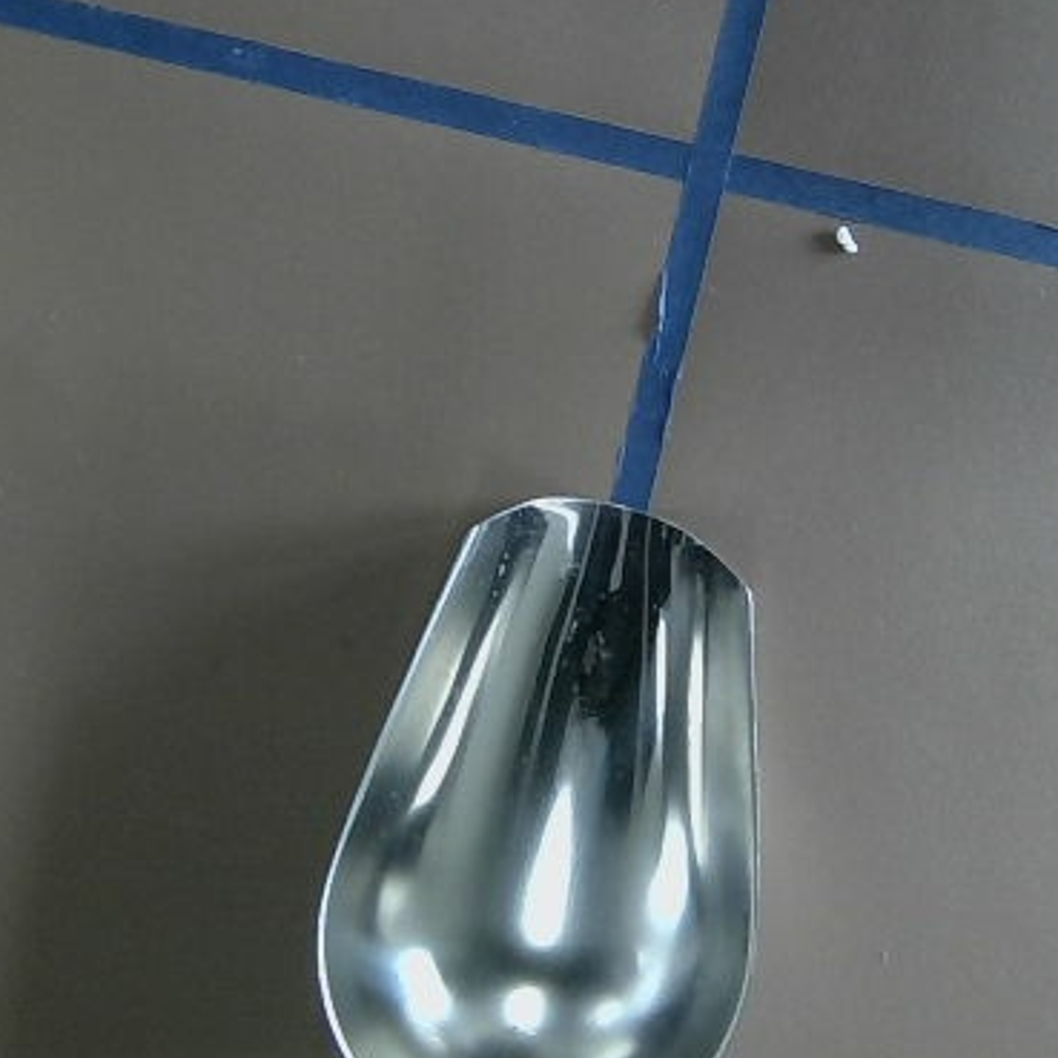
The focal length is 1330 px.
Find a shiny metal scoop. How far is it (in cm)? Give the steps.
Position in the image: (540, 884)
Edge pixels: (345, 827), (755, 827)
Apparent span = 755 − 345 = 410 px
Actual span ≈ 9.7 cm
Distance from the camera = focal length × actual span / apparent span = 1330 × 9.7 / 410 = 31.5 cm
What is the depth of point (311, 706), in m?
0.337
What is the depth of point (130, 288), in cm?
33.8
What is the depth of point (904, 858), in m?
0.339
